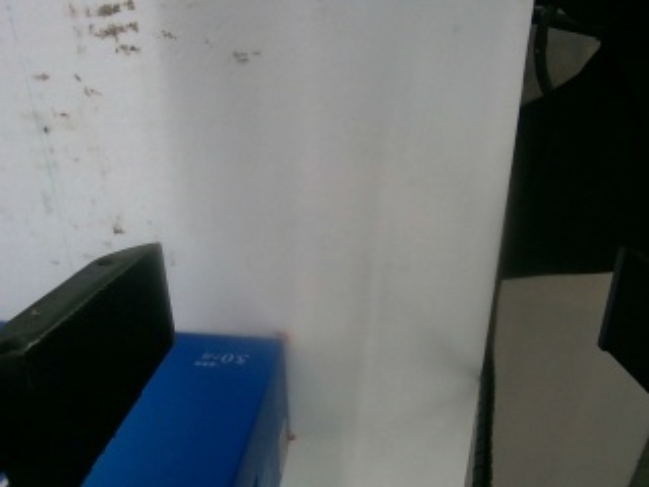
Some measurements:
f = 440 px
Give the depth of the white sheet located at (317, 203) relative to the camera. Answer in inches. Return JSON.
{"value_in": 11.0}
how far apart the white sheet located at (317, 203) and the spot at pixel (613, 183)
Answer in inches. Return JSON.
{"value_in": 10.4}
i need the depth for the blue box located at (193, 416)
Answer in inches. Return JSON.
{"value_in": 9.7}
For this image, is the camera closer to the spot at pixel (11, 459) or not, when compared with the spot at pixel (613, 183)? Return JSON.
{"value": true}
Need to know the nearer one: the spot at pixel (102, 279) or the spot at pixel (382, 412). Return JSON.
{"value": "spot at pixel (102, 279)"}
